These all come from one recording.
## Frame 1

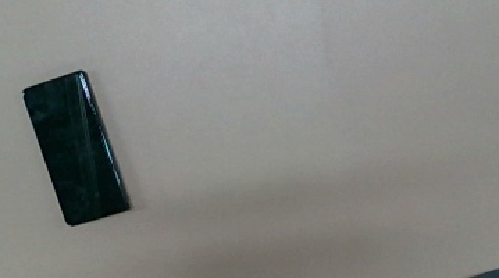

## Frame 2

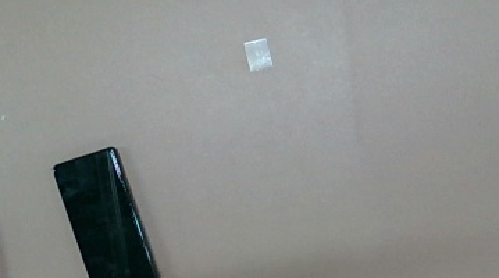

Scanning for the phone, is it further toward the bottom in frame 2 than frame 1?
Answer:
Yes.
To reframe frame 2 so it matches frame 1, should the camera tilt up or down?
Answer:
Down.
